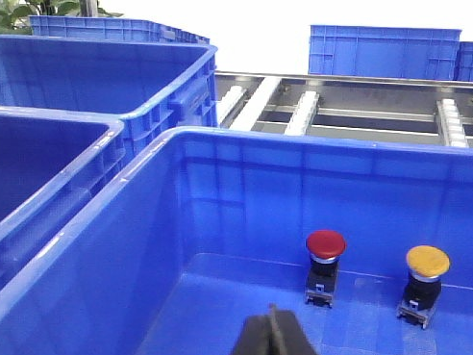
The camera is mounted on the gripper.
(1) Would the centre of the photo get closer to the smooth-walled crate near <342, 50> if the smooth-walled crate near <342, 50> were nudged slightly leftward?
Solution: Yes.
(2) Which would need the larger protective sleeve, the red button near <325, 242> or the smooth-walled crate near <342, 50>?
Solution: The smooth-walled crate.
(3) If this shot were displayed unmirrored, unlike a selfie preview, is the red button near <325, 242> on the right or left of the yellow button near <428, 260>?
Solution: Left.
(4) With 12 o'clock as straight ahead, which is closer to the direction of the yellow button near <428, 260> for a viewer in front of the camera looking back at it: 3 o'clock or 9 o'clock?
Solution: 9 o'clock.
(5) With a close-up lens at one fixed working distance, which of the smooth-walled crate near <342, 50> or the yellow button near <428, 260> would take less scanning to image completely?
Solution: The yellow button.
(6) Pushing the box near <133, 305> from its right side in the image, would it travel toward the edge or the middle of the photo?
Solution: The edge.
